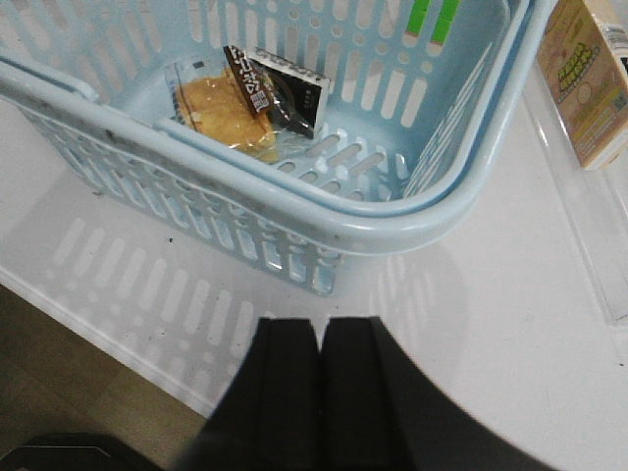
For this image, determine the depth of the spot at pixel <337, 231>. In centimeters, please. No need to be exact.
20 cm.
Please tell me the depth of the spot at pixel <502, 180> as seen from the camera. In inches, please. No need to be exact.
17 in.
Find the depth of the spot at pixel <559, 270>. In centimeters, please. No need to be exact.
40 cm.
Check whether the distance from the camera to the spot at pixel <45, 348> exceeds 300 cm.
No.
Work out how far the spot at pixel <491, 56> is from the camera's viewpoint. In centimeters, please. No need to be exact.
27 cm.
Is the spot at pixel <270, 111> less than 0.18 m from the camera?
No.
